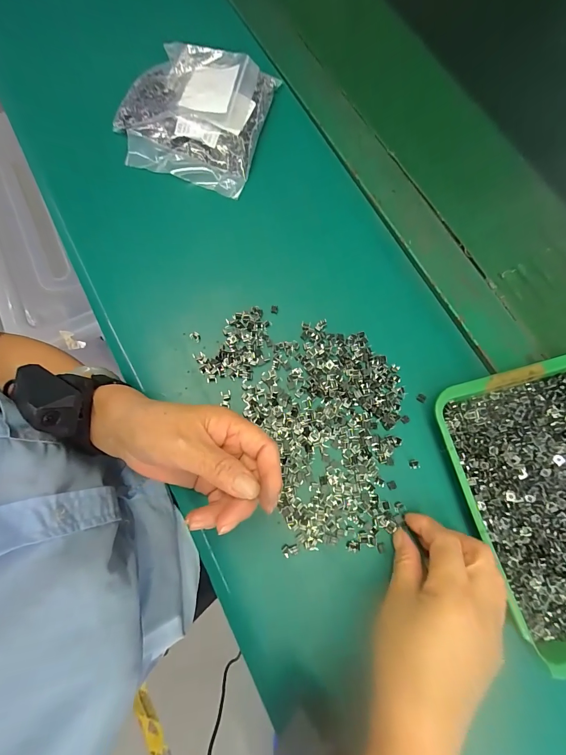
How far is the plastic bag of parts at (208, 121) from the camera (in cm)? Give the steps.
Opposite edges: (127, 91), (259, 138)
True size ~ 15.0 cm
Apparent size = sqrt((259 - 127)**2 + (138 - 91)**2) = 140 px
Focal length ~ 330 px
Distance from the camera = focal length * true size / apparent size = 330 * 15.0 / 140 = 35.4 cm
